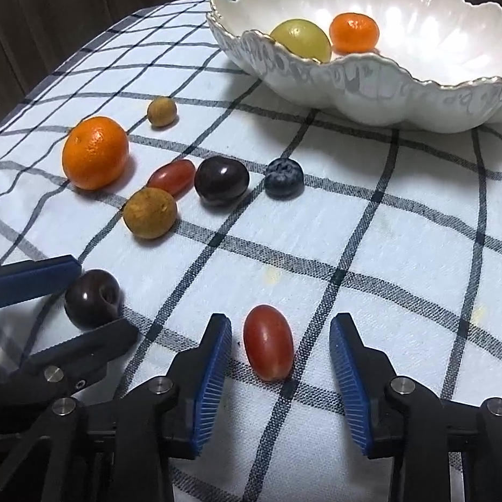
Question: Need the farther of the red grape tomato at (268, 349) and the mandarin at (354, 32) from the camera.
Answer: the mandarin

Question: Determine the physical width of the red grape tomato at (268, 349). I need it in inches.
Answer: about 0.7 inches

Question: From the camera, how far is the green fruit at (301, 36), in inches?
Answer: about 7.9 inches

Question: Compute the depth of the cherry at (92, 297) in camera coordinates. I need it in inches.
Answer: about 4.9 inches

